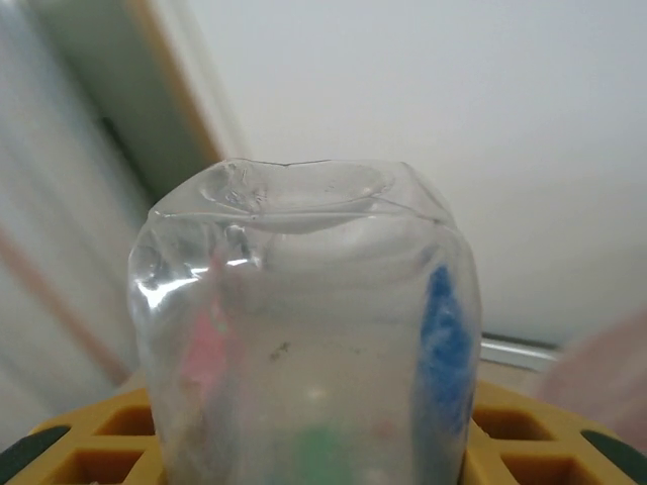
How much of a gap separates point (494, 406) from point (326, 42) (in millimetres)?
550

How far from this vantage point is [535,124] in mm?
465

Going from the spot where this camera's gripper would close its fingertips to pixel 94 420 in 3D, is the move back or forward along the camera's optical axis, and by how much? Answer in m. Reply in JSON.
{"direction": "back", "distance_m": 0.028}

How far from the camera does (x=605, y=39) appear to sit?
1.266 ft

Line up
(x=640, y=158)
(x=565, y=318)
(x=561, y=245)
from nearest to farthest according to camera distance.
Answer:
(x=640, y=158) < (x=561, y=245) < (x=565, y=318)

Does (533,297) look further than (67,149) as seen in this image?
No

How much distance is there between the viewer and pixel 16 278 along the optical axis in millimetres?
711

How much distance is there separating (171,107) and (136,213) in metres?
0.268

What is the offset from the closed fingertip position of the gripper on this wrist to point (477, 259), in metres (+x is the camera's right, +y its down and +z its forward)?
(0.246, -0.004, 0.532)

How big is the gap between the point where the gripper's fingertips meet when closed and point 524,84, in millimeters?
468

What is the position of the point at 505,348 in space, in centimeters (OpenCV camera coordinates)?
(29.1, 17.0, 62.3)

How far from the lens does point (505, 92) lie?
46.0 centimetres

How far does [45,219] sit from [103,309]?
0.220 meters

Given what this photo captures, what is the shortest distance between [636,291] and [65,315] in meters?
0.966

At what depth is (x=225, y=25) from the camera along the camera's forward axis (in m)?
0.598

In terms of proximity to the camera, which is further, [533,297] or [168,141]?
[168,141]

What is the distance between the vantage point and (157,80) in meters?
0.710

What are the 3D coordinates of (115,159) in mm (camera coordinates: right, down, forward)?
(-430, -169, 828)

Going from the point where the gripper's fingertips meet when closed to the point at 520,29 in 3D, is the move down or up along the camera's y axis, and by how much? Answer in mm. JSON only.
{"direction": "up", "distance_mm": 255}

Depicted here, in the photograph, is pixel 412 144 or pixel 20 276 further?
pixel 20 276

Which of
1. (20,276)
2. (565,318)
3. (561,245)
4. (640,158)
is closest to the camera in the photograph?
(640,158)

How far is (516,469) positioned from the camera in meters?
0.058

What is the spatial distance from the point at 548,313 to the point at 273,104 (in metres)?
0.547

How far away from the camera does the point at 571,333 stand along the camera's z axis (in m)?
0.617

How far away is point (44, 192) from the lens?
0.738 m

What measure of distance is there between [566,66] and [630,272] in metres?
0.286

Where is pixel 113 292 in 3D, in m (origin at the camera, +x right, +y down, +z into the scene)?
(-0.451, 0.114, 0.862)
